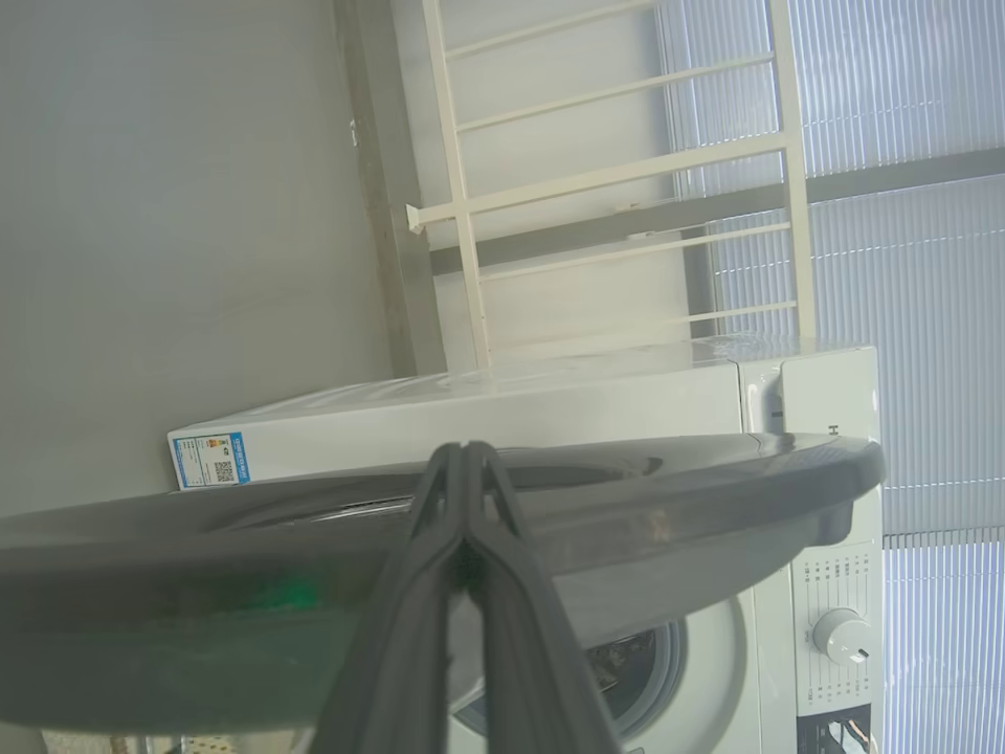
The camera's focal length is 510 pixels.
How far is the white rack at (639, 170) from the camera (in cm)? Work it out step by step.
True span ≈ 70.0 cm
Edge pixels: (449, 184), (803, 158)
Span in the image = √((803 - 449)² + (184 - 158)²) = 355 px
Distance = focal length × true span / span in the image = 510 × 70.0 / 355 = 100.6 cm
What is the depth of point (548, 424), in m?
0.495
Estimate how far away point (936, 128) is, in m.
1.003
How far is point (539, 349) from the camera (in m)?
1.208
